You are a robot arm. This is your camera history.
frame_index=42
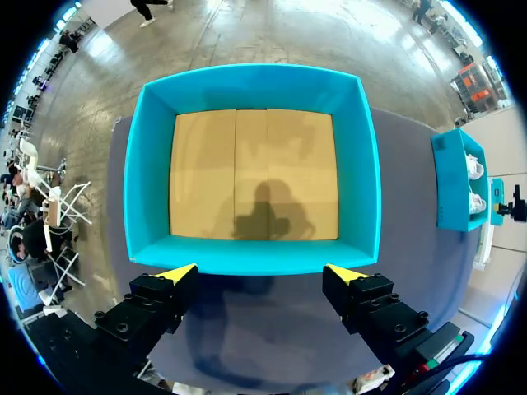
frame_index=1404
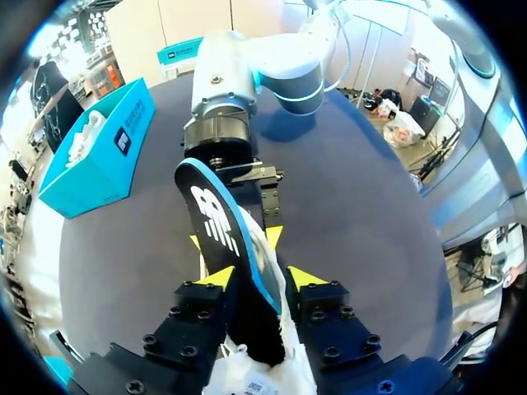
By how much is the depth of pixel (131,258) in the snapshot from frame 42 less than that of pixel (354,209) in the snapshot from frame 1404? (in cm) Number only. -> 7.6
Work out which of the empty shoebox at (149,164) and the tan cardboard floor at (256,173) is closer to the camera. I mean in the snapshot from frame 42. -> empty shoebox
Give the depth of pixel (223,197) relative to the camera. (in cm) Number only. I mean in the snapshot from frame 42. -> 33.7
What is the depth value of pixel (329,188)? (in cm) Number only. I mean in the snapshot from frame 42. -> 33.9
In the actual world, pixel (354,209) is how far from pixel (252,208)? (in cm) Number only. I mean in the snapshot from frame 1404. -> 17.7
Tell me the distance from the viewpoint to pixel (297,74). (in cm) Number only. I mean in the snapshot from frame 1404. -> 19.8
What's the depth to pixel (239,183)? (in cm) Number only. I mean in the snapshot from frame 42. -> 33.7
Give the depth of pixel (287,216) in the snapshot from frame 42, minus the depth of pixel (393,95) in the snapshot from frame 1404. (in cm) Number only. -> -117.5
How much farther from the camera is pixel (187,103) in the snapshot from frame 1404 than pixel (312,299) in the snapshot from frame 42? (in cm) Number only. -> 10.4
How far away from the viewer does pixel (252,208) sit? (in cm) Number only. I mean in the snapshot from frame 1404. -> 27.8
